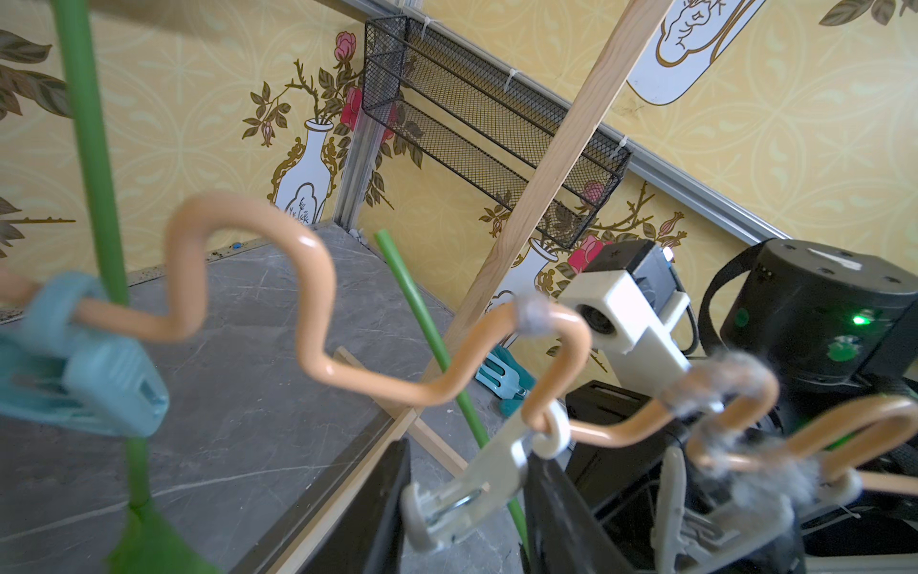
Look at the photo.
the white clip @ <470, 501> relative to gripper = Right by 0.1 in, down by 0.2 in, back by 0.3 in.
